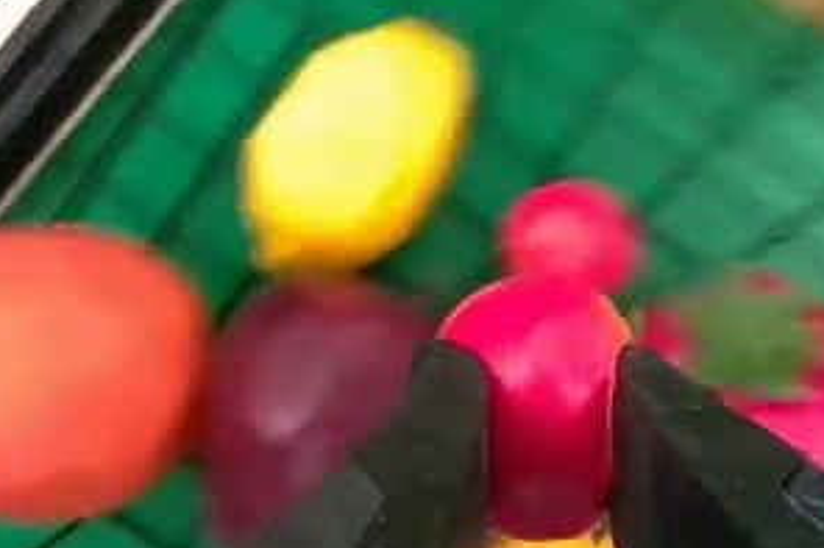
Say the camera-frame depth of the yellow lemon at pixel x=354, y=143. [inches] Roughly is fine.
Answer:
9 in
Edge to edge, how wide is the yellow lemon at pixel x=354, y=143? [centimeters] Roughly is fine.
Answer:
5 cm
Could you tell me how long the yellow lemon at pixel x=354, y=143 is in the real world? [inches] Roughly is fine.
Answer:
3 in
